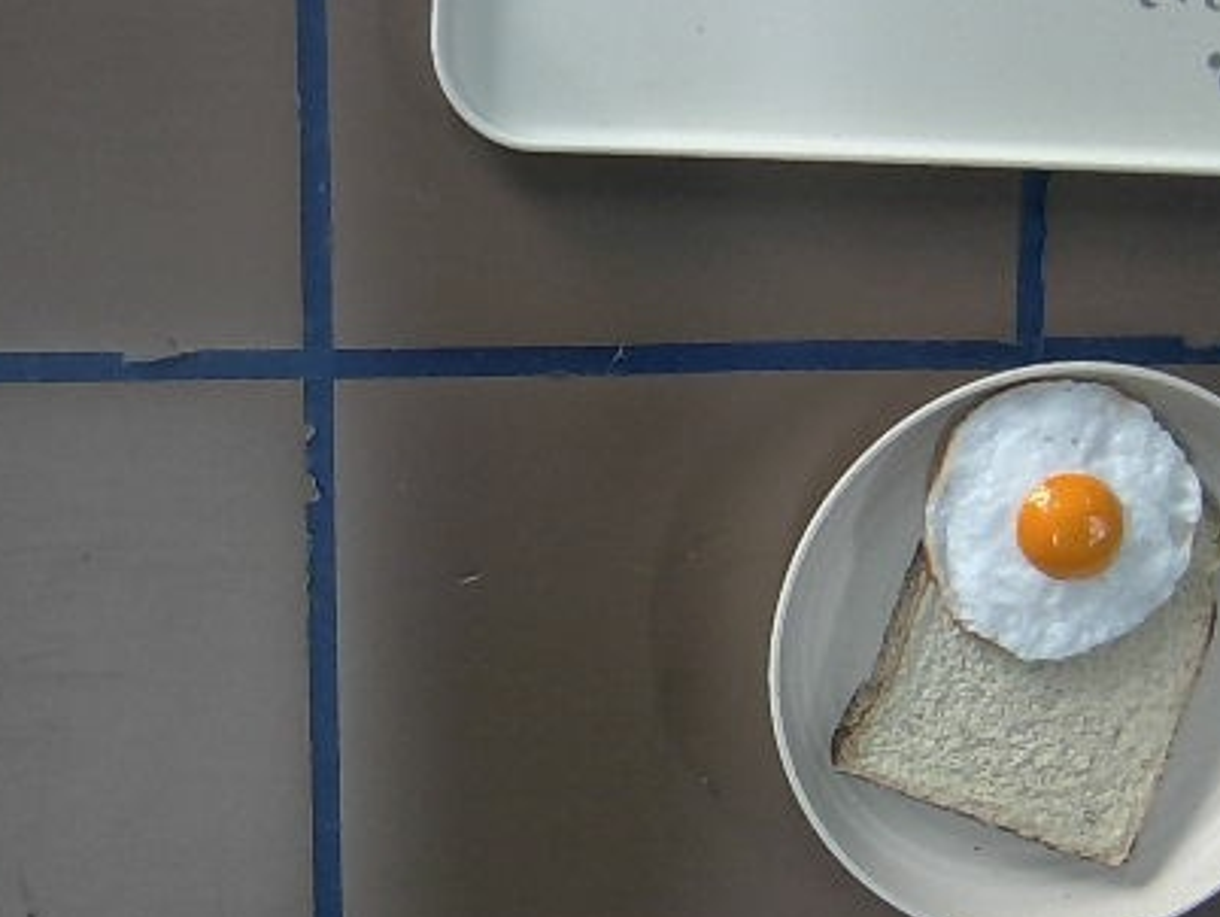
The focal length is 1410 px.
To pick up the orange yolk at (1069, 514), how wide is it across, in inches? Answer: 1.2 inches.
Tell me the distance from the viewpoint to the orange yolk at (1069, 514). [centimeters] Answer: 44.7 centimeters.
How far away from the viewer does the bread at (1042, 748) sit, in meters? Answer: 0.475 meters.
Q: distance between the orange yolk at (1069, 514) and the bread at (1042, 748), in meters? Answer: 0.084 meters.
